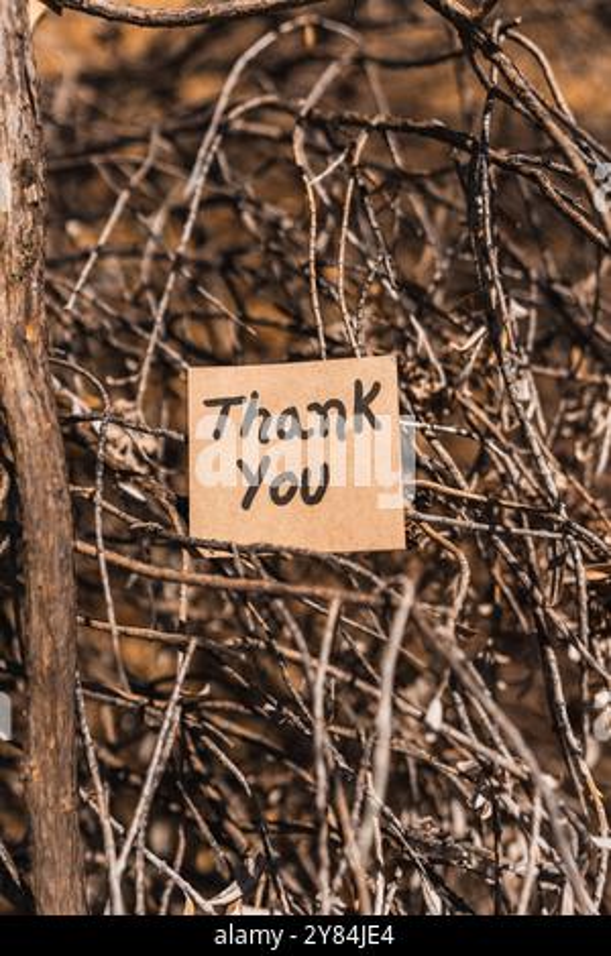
> How far should the jaws open to grab the brown paper note?
104 mm
